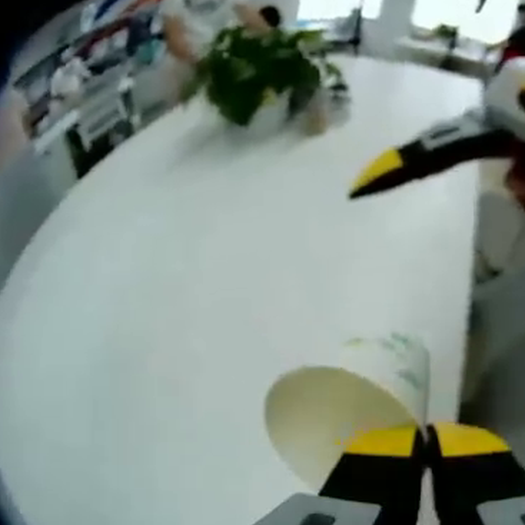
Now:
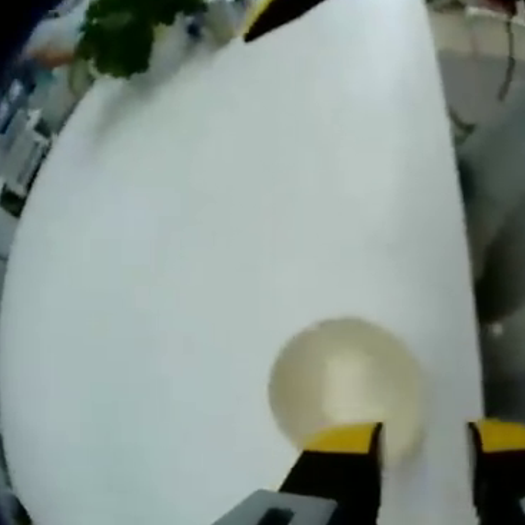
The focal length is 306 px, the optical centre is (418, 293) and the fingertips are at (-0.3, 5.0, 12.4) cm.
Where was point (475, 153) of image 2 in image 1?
[489, 300]
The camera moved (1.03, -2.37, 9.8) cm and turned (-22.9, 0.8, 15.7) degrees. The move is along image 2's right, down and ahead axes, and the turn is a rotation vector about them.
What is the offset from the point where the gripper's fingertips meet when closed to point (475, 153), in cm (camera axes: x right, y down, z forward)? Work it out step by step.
Match in image 1: (489, 300)
Lens distortion: too large to triangulate
Estimated depth ≈ 29.1 cm
Right of the camera ≈ 5.9 cm
Down from the camera ≈ -14.6 cm
From the fingertips = (right, down, depth) - fingertips = (5.9, -14.6, 29.1) - (-0.3, 5.0, 12.4) = (6.2, -19.6, 16.7) cm
If I closed now, would that point be between the fingertips? no
